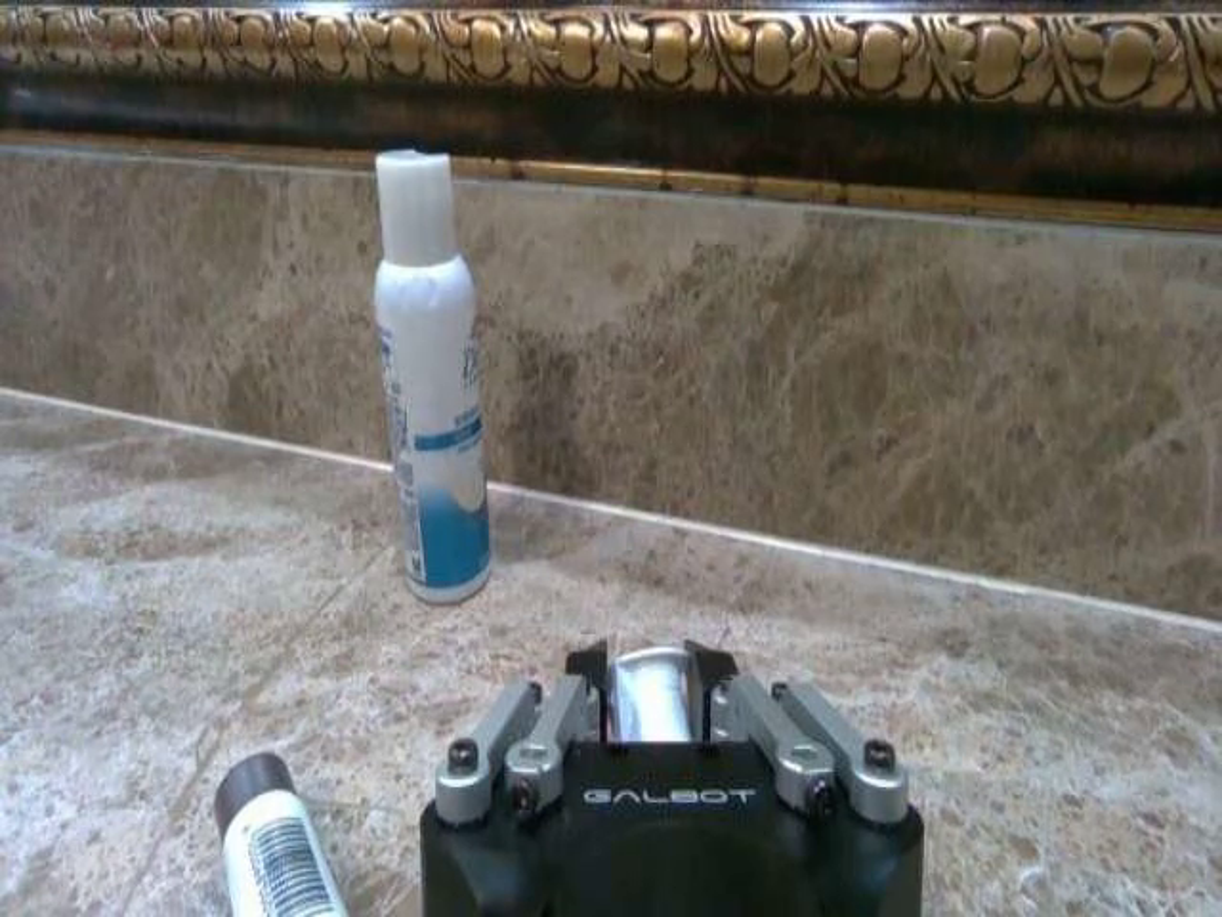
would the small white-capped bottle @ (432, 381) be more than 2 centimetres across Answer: Yes
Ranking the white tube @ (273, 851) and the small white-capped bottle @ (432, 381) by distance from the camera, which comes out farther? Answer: The small white-capped bottle
